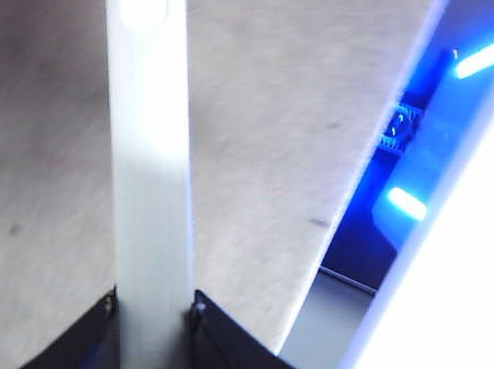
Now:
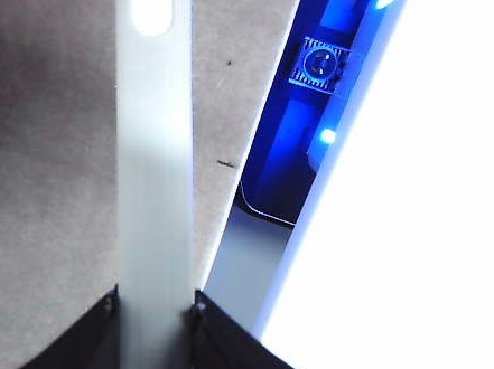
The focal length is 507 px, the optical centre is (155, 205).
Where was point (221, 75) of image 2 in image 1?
[321, 138]
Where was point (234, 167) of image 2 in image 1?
[325, 227]
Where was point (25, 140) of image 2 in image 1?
hidden
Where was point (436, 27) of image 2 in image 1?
out of view
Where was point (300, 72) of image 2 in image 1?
hidden
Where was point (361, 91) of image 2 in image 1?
[460, 165]
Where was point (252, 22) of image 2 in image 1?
[356, 92]
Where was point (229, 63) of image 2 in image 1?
[330, 128]
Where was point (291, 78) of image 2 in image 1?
hidden
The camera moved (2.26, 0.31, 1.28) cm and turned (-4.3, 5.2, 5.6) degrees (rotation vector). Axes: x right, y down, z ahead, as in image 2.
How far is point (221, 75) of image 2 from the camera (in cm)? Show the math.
Same point in image 1: (321, 138)
Lens distortion: small
Without the rotation = (321, 138) rotated by (4.3, -5.2, -5.6) degrees = (264, 87)
Parallax in x = 264 - 221 = 43 px
Pixels from centre = 264 - 155 = 109 px
Depth = (focal length × move right - pixels from centre × move ahead) / parallax = (507 × 2.26 - 109 × 1.28) / 43 = (1145.82 - 139.52) / 43 = 1006.3 / 43 = 23.4 cm
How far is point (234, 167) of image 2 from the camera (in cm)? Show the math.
Same point in image 1: (325, 227)
Lens distortion: small
Without the rotation = (325, 227) rotated by (4.3, -5.2, -5.6) degrees = (275, 175)
Parallax in x = 275 - 234 = 41 px
Pixels from centre = 275 - 155 = 120 px
Depth = (focal length × move right - pixels from centre × move ahead) / parallax = (507 × 2.26 - 120 × 1.28) / 41 = (1145.82 - 153.6) / 41 = 992.22 / 41 = 24.2 cm
